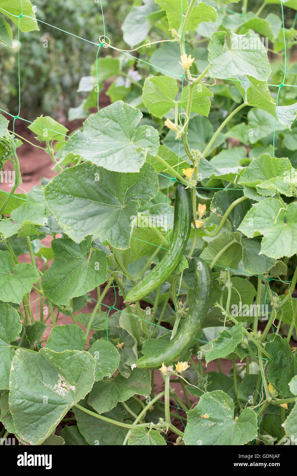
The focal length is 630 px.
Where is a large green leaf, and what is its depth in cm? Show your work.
Location: (99, 201)
Edges: (48, 205), (155, 196)
Apparent size = √((155 − 48)² + (205 − 196)²) = 107 px
Physical size ≈ 18.8 cm
Depth = focal length × physical size ÷ apparent size = 630 × 18.8 ÷ 107 = 110.7 cm
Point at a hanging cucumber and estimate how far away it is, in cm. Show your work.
Location: (172, 249)
Edges: (134, 301), (189, 190)
Apparent size = √((189 − 134)² + (301 − 190)²) = 124 px
Physical size ≈ 22.2 cm
Depth = focal length × physical size ÷ apparent size = 630 × 22.2 ÷ 124 = 112.8 cm
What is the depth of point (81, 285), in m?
1.164
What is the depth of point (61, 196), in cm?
109.8
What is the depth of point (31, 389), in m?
1.116
